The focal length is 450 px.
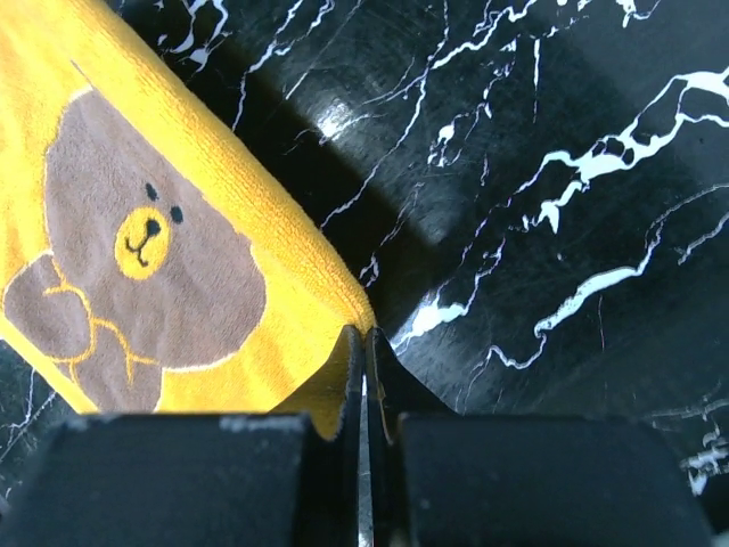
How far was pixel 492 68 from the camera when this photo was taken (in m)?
0.186

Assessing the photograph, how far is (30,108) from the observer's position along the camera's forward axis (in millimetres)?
242

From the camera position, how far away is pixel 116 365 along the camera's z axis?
0.879 feet

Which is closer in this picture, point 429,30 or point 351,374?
point 351,374

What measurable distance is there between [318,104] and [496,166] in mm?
88

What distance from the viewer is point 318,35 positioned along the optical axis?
0.204 m

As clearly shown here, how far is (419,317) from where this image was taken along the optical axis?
0.712 feet

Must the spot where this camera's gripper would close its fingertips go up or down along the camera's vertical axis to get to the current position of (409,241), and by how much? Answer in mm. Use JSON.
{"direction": "up", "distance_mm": 37}

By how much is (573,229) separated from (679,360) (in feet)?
0.235

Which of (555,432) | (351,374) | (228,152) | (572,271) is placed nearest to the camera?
(555,432)

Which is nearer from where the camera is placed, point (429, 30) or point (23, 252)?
point (429, 30)

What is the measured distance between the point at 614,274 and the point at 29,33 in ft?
1.004

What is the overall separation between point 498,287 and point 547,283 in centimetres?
2.1

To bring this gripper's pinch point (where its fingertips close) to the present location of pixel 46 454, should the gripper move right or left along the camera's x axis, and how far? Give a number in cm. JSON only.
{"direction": "left", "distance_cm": 2.2}

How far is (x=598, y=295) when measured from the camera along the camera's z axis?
192 mm

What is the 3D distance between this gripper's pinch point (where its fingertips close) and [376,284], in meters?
0.073

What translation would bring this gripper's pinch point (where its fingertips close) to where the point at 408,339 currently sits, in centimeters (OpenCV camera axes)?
(2.1, 1.1, 7.1)

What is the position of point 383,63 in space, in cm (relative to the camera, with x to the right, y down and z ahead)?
(0.6, -9.6, 19.8)

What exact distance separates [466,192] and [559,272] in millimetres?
54

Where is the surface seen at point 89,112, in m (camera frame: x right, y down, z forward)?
(-0.147, -0.087, 0.232)

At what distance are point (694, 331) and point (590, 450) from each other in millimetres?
193

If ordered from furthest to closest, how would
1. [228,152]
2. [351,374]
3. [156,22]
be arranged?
[156,22]
[228,152]
[351,374]

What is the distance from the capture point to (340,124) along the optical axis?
0.686ft

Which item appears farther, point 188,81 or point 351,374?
point 188,81

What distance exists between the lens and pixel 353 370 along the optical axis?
10.7 cm

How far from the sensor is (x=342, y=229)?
0.219 meters

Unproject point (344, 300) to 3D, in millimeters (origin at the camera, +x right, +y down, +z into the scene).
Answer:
(-8, 8, 154)
